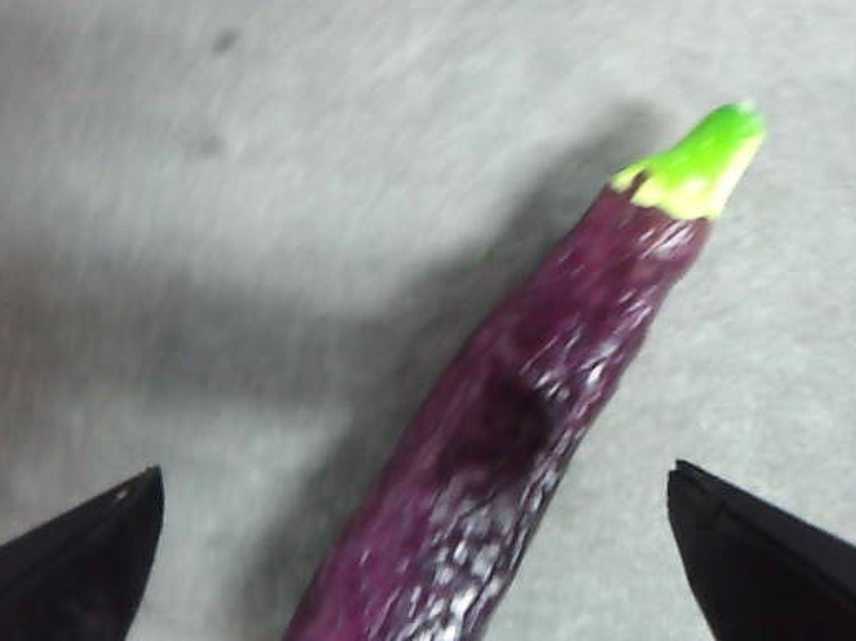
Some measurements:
1. how far forward must the claw go to be level with the eggplant located at (497, 472)
Tell me briefly.
2.6cm.
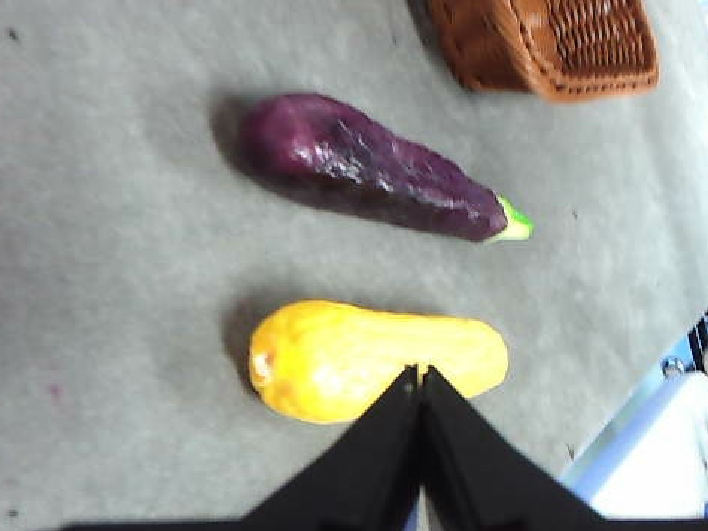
2. how far forward must the claw go to be level with the corn located at (380, 360)
Tell me briefly.
10.1cm.
